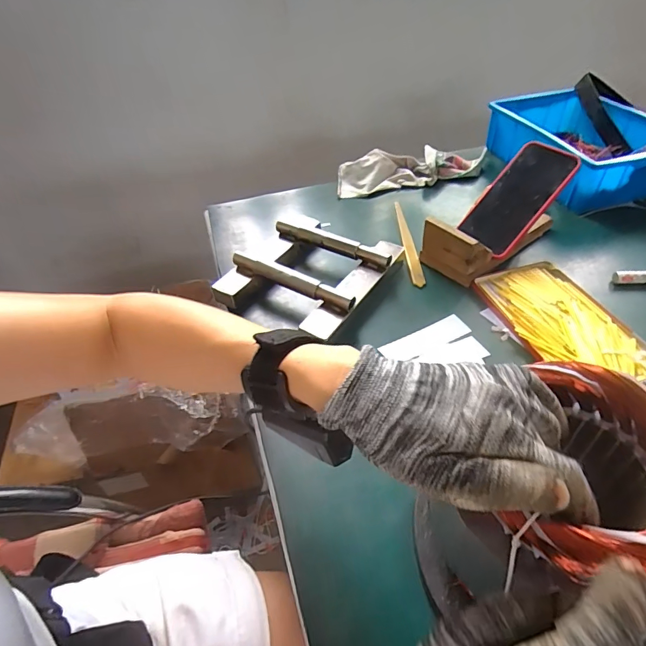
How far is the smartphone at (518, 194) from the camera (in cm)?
56.8
